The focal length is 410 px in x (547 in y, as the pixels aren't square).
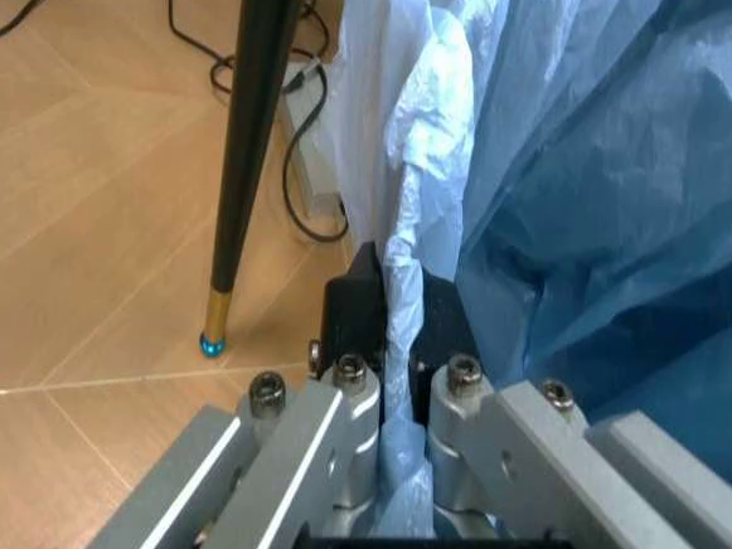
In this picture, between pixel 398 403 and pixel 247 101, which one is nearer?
pixel 398 403

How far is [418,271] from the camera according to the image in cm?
10.5

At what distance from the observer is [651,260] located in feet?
0.582

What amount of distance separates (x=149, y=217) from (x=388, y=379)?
59.1 cm

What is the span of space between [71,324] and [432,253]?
53.5 centimetres

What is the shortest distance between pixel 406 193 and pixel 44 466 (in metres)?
0.504

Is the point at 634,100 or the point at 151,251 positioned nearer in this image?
the point at 634,100

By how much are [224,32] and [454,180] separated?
2.782ft

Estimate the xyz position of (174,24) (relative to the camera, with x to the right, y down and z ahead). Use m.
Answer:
(-0.375, -0.368, 0.780)

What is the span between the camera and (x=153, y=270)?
0.554 meters

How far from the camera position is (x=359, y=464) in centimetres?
9.2

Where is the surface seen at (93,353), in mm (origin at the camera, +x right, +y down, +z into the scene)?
(-332, 72, 485)

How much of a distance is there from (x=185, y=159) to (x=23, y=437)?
1.189 feet

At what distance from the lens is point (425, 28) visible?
0.361ft

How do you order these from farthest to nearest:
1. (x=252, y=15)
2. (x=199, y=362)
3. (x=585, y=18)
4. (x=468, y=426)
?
(x=199, y=362) > (x=252, y=15) > (x=585, y=18) > (x=468, y=426)

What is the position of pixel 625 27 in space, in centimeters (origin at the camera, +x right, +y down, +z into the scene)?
(9.7, -6.9, 15.4)

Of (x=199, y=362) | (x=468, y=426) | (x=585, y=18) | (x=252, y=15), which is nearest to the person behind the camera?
(x=468, y=426)

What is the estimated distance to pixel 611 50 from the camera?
0.515ft

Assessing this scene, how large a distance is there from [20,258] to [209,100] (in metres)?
0.352

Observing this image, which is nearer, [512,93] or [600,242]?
[512,93]

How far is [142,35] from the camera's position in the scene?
0.739 m

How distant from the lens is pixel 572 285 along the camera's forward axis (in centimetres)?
20.0

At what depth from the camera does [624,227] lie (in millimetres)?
177
